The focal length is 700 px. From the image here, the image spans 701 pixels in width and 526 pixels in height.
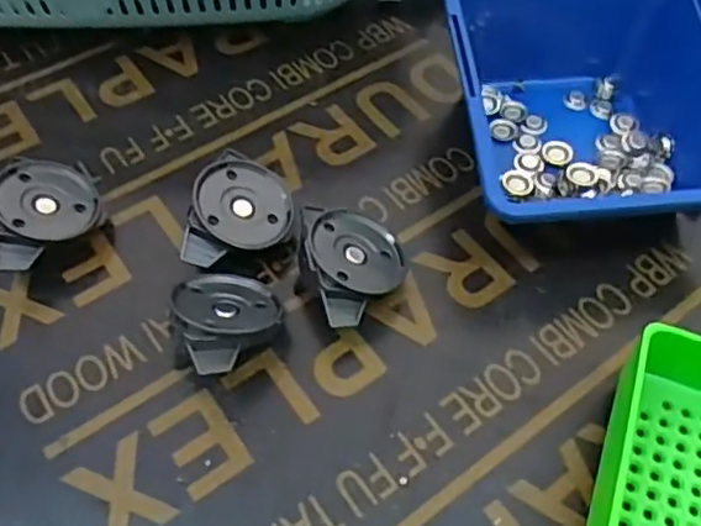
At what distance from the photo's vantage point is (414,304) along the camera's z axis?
294mm

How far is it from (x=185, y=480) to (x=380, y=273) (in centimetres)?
10.8

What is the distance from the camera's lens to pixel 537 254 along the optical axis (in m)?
0.310

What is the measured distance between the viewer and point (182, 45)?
1.268 ft

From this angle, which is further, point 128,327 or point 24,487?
point 128,327

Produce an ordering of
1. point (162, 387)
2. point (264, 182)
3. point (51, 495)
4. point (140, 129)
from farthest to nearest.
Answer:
point (140, 129) → point (264, 182) → point (162, 387) → point (51, 495)

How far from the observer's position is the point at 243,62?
0.378 meters

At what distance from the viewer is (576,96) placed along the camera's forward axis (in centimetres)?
36.6

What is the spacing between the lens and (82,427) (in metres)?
0.262

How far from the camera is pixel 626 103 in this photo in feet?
1.193

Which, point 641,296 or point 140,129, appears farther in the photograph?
point 140,129

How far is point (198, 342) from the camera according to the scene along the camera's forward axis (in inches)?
9.90

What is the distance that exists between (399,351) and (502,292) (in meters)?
0.053

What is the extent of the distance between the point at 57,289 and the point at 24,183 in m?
0.047

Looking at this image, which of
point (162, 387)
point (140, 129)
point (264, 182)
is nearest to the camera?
point (162, 387)

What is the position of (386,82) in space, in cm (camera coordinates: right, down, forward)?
(1.9, -9.6, 37.3)

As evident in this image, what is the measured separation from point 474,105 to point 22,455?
0.715 ft

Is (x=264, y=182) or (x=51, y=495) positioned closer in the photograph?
(x=51, y=495)

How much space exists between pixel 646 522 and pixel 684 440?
0.116 ft

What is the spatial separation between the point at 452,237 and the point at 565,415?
9.1cm

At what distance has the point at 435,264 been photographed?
30.5cm

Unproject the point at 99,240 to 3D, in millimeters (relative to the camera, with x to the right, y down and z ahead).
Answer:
(-110, -10, 308)

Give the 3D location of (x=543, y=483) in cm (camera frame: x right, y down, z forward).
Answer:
(6.9, 7.9, 25.3)
